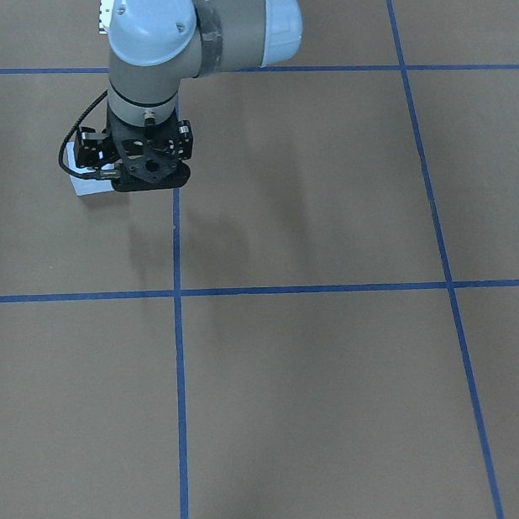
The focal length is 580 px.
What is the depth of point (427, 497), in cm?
73.5
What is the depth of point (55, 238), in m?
0.861
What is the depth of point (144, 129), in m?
0.630
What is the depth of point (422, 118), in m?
0.980
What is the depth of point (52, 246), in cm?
85.3
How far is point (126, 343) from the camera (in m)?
0.803
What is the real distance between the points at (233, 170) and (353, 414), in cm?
40.0
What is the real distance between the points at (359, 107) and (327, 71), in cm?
8.7
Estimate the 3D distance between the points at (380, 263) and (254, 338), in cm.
22.4
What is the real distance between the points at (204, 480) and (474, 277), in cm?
49.1
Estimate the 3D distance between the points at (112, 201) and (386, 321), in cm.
44.2
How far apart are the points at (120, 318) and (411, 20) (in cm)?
75.4
